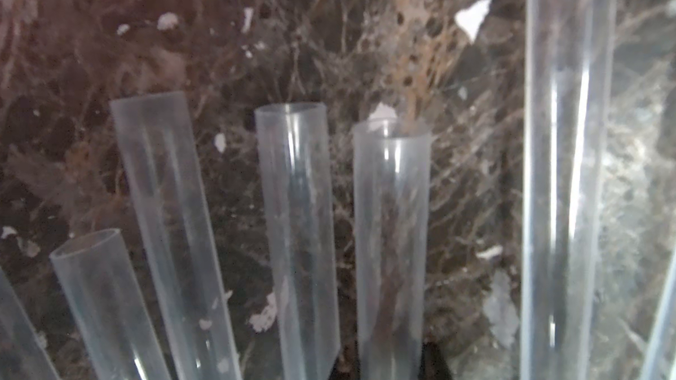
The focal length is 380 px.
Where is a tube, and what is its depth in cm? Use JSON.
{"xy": [290, 125], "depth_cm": 9.0}
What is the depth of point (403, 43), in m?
0.083
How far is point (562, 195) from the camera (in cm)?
8.6
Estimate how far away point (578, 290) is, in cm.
9.0
